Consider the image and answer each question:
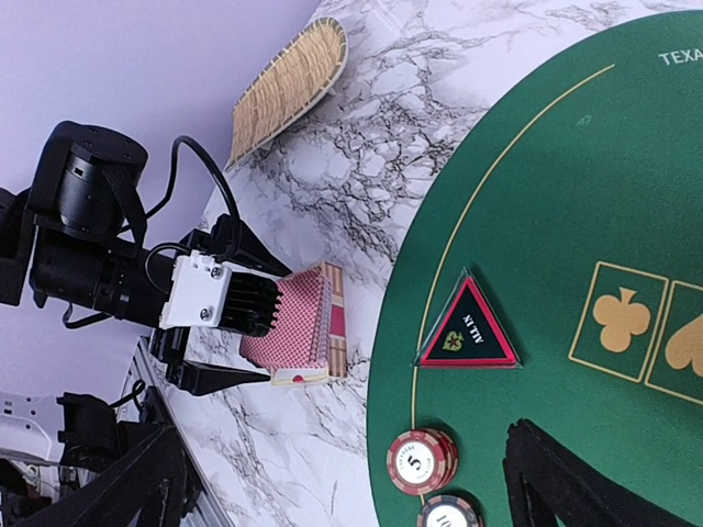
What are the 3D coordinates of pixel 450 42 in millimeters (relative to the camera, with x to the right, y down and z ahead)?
(100, -202, 301)

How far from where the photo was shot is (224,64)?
0.495 meters

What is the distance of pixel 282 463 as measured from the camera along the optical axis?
28.4 centimetres

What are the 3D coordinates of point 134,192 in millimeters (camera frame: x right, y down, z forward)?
(-132, -43, 213)

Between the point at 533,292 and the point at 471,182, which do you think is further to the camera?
the point at 471,182

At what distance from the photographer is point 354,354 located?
0.892 ft

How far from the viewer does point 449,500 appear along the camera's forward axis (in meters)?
0.181

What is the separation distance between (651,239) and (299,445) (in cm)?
28.4

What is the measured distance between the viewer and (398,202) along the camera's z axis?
0.947 feet

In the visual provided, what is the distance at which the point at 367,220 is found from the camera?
30.4cm

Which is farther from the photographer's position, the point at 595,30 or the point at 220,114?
the point at 220,114

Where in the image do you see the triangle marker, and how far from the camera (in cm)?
(467, 327), 21.4 cm

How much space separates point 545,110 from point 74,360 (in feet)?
2.371

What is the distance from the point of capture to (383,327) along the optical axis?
260mm

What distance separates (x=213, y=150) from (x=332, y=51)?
9.62 inches

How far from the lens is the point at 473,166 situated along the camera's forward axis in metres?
0.249

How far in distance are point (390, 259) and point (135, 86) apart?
1.415 feet

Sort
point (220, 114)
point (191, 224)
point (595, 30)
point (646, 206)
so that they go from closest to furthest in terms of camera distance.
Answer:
1. point (646, 206)
2. point (595, 30)
3. point (220, 114)
4. point (191, 224)
